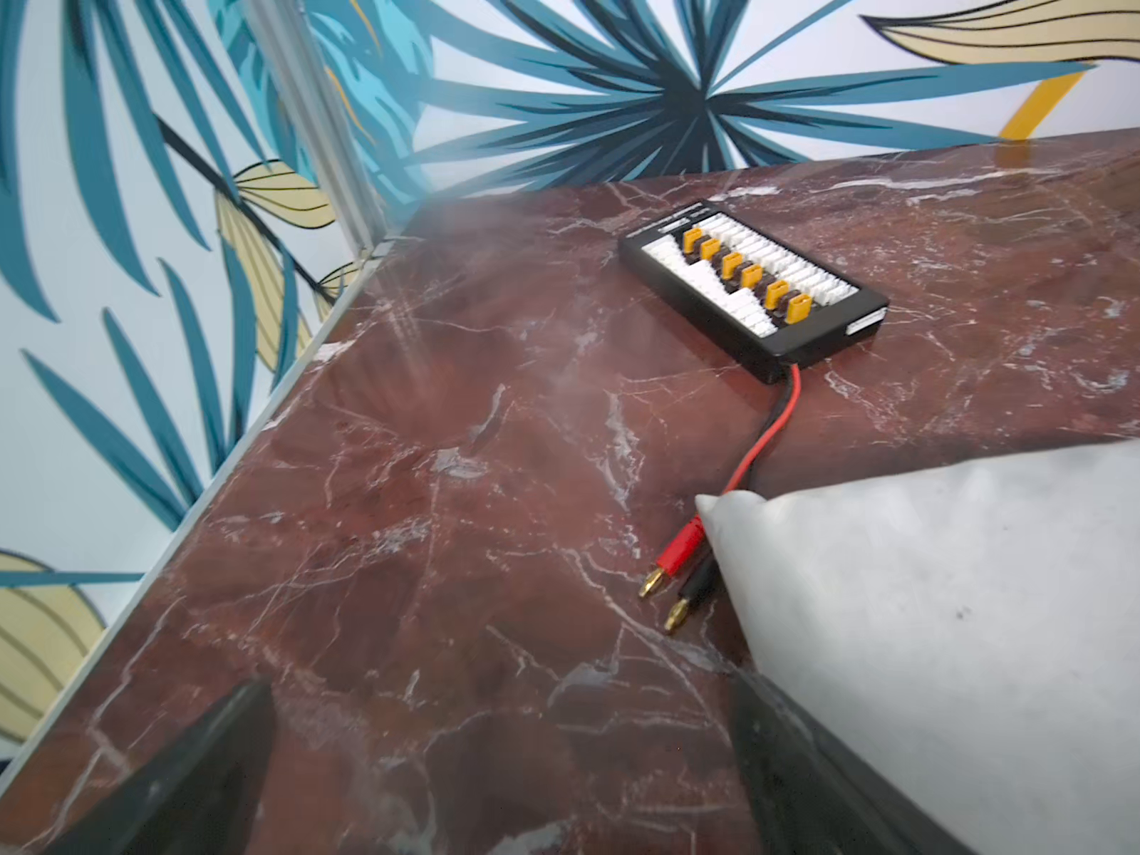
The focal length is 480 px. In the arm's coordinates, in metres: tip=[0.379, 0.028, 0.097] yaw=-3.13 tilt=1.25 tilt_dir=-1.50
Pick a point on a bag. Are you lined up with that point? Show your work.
Bag: at (965, 591)
Going straight down, the gripper lands at: (546, 786)
Offset right in the image ≈ 0.116 m
Offset up in the image ≈ 0.028 m
Image right, in the arm's axes = (cos(yaw), sin(yaw)) = (cos(-3.13), sin(-3.13)) = (-1.000, -0.012)
Image up, in the arm's axes = (-sin(yaw), cos(yaw)) = (0.012, -1.000)
Move = offset right × image right + offset up × image up = 0.116 × (-1.000, -0.012) + 0.028 × (0.012, -1.000) = (-0.116, -0.029) m
Target = tip + move = (0.379, 0.028) + (-0.116, -0.029) = (0.263, -0.001) m
Length of the move = √((-0.116)² + (-0.029)²) = 0.120 m
Lined up (within 0.02 m)? 0.120 ≥ 0.02, so no
